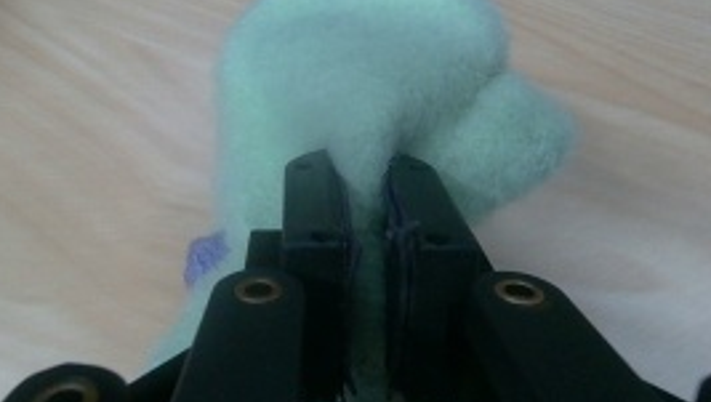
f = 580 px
[INFO] camera depth of the green mitten at (360,73): 11.8 centimeters
[INFO] the surface at (699,312) behind the surface at (248,211) (depth): 5.0 centimeters
[INFO] spatial distance the surface at (203,190) to the green mitten at (360,73): 8.8 centimeters
[INFO] the surface at (166,102) distance from viewpoint: 20.1 centimeters
[INFO] the surface at (139,288) distance from lens: 17.4 centimeters
[INFO] the surface at (203,190) depth from viewpoint: 18.7 centimeters
